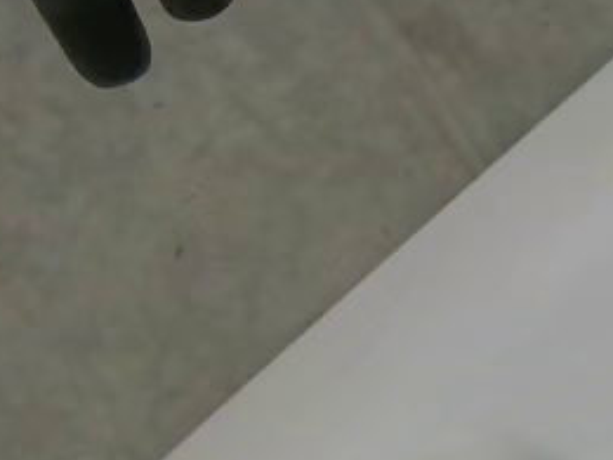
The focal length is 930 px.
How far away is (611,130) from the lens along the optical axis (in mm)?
596

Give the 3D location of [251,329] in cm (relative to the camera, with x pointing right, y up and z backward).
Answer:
(-3.7, -7.0, -65.9)

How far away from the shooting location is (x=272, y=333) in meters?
0.663

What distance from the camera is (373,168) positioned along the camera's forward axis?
673 millimetres

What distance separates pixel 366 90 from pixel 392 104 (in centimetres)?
2.2

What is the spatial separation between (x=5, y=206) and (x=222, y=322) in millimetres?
153

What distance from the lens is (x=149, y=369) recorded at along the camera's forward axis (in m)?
0.645

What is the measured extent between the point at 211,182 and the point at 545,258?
241 mm

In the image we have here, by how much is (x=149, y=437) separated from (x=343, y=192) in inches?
8.44

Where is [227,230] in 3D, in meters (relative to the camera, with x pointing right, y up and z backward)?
(-0.051, -0.001, -0.651)

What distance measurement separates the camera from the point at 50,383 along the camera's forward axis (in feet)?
2.070

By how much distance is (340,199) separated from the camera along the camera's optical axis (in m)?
0.669

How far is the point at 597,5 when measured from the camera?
2.318 ft

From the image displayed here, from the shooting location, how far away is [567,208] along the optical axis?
546 mm

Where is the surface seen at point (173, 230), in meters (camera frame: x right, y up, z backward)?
(-0.085, -0.001, -0.642)

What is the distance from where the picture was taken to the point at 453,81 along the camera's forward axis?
683mm

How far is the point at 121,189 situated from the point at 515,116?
289mm

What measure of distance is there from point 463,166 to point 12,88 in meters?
0.305
